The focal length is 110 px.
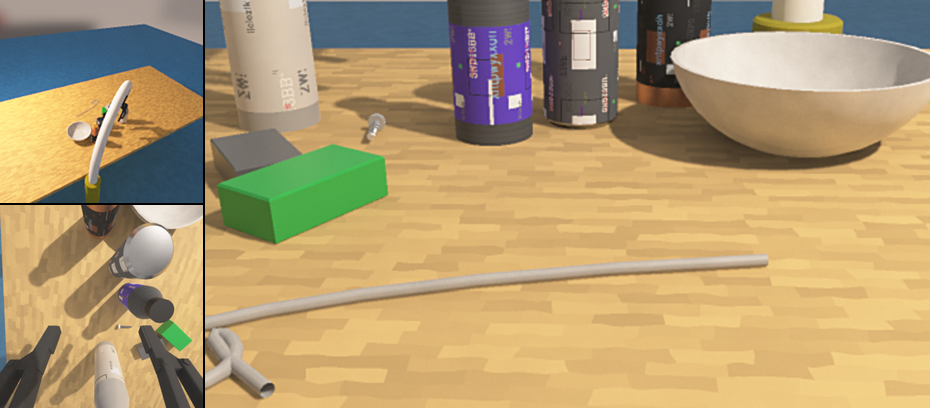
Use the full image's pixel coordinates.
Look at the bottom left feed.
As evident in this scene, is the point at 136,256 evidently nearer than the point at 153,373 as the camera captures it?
Yes

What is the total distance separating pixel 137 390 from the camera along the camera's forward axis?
1.108 ft

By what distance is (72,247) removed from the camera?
221 millimetres

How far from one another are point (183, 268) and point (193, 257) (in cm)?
3.1

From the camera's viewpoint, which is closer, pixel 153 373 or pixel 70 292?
pixel 70 292

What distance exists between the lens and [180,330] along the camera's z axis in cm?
25.9

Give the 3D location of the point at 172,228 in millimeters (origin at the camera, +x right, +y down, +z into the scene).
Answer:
(114, -126, 172)

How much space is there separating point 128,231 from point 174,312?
22.1 centimetres

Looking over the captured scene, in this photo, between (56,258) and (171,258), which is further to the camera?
(56,258)

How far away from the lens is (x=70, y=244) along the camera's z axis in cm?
21.9

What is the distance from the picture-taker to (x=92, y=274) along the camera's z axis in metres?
0.237

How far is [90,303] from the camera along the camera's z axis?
25.4cm

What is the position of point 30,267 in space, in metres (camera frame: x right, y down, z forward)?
(-0.151, -0.083, 0.227)

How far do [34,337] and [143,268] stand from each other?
0.292m

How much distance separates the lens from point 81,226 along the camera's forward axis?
0.695ft

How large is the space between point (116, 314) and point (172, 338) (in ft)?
0.486

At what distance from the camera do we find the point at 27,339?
0.271m
